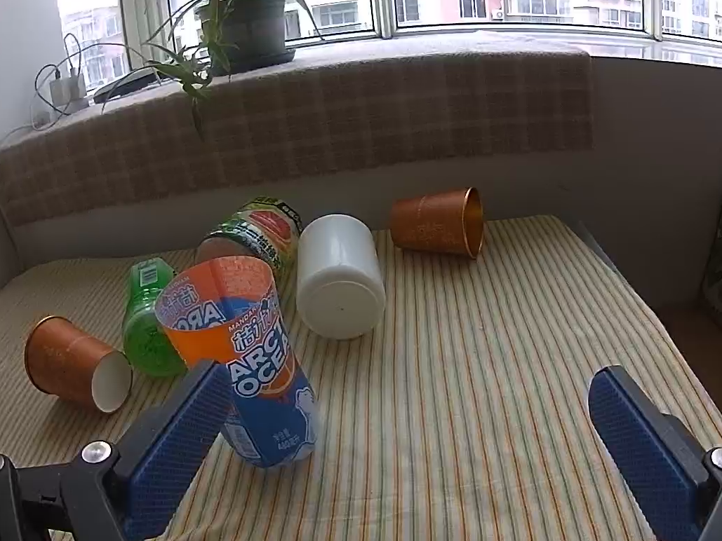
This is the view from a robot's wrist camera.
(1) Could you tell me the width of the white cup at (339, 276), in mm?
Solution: 68 millimeters
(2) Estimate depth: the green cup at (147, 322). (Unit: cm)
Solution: 29 centimeters
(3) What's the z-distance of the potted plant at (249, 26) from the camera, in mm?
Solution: 568 millimeters
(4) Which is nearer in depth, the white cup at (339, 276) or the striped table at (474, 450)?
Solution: The striped table
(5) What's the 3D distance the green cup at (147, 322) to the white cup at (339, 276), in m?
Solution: 0.16 meters
